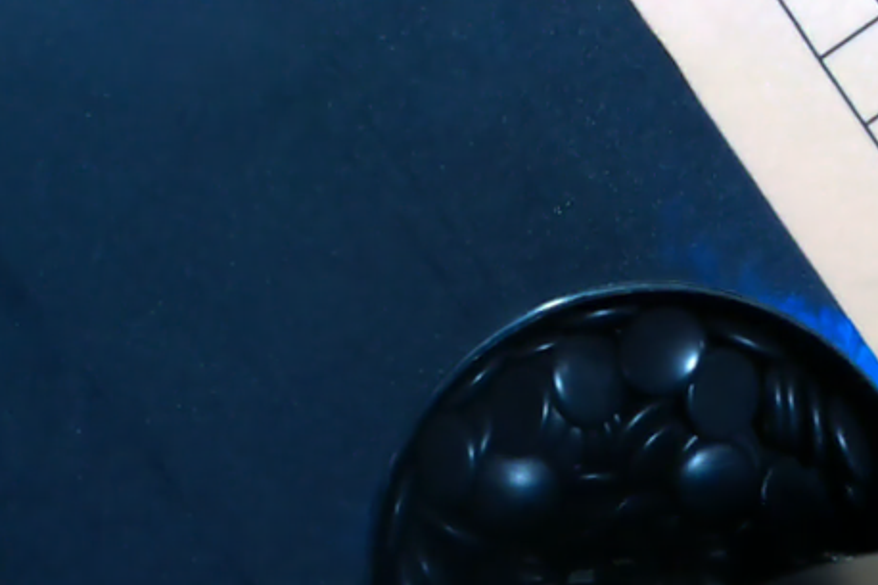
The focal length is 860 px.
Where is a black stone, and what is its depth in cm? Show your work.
Pixel: (664, 334)
Endpoints: (663, 309), (663, 394)
Apparent span = 394 - 309 = 85 px
True span ≈ 2.0 cm
Depth = focal length × true span / apparent span = 860 × 2.0 / 85 = 20.2 cm
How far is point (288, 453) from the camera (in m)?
0.239
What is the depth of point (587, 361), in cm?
20.0
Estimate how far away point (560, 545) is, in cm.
20.3
